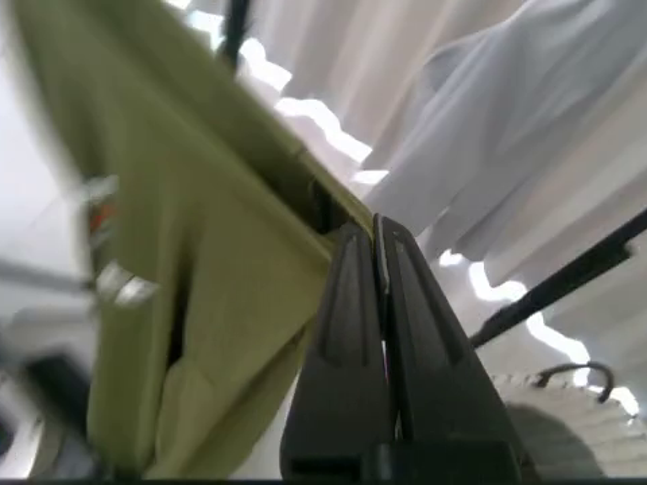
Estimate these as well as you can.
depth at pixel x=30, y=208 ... 1.12 meters
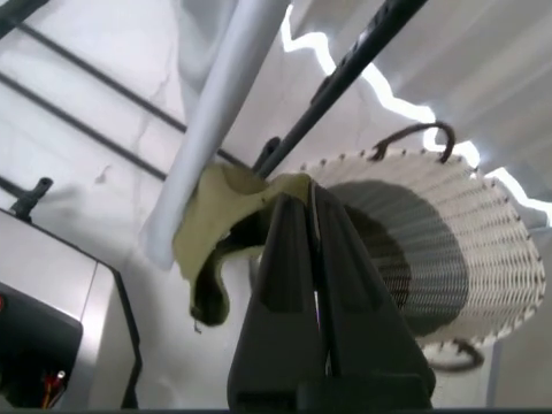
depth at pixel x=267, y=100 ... 1.07 meters
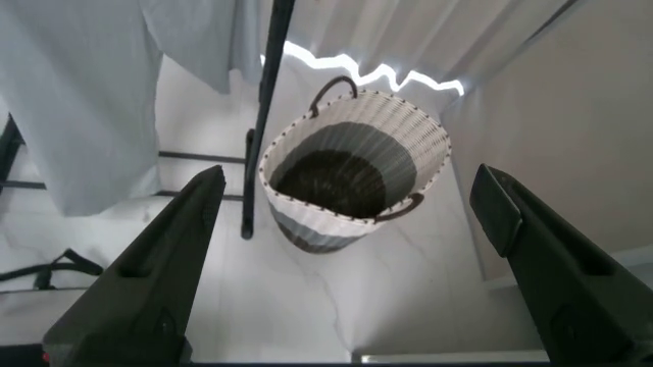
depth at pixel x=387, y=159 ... 1.08 meters
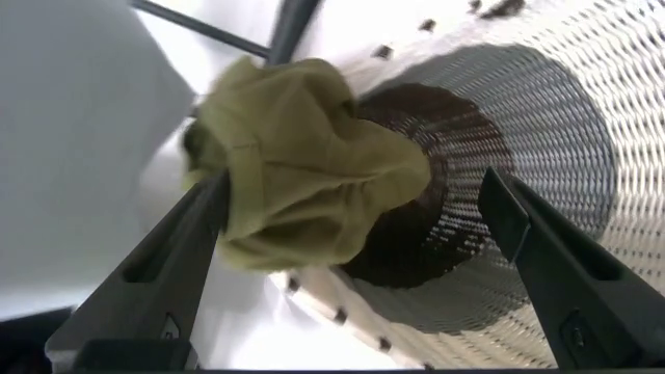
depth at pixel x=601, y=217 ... 0.45 meters
